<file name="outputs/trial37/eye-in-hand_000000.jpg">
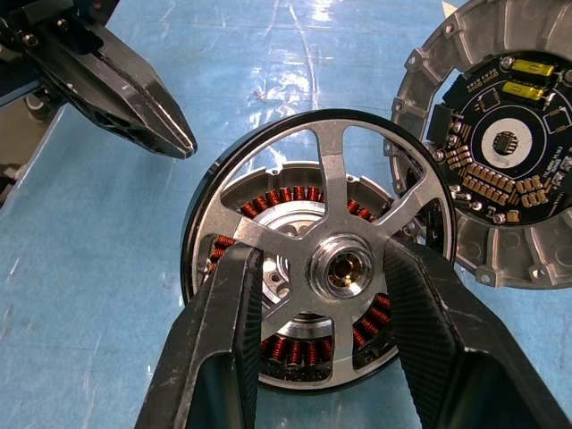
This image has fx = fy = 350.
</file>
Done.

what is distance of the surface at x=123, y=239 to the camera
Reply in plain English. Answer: The range from the camera to the surface at x=123, y=239 is 184 mm.
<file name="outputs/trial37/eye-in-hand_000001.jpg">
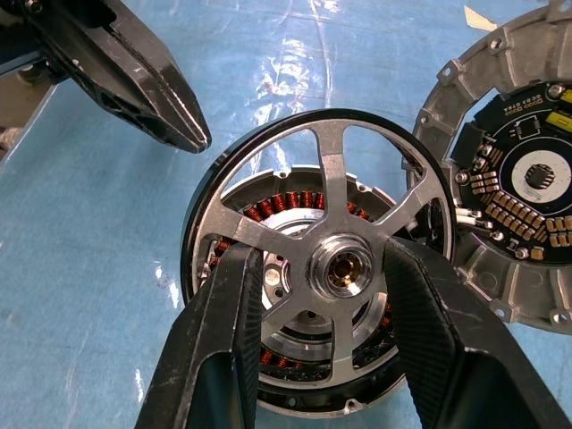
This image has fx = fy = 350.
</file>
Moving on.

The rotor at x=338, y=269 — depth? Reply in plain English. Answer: In camera coordinates, the rotor at x=338, y=269 has a depth of 96 mm.
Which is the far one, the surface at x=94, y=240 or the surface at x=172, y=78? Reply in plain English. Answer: Of the surface at x=94, y=240 and the surface at x=172, y=78, the more distant from the viewpoint is the surface at x=94, y=240.
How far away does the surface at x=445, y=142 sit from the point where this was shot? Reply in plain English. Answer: Measured from the camera, the surface at x=445, y=142 is 131 mm away.
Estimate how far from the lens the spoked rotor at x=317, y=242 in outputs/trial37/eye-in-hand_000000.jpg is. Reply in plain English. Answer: The z-distance from the camera to the spoked rotor at x=317, y=242 in outputs/trial37/eye-in-hand_000000.jpg is 91 mm.
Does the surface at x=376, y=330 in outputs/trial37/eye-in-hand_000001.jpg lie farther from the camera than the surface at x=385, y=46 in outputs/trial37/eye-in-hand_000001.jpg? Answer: No.
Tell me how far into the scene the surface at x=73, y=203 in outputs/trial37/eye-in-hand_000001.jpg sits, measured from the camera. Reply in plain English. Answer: The scene depth at the surface at x=73, y=203 in outputs/trial37/eye-in-hand_000001.jpg is 179 mm.
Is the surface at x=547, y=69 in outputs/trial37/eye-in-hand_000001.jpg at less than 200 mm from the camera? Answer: Yes.
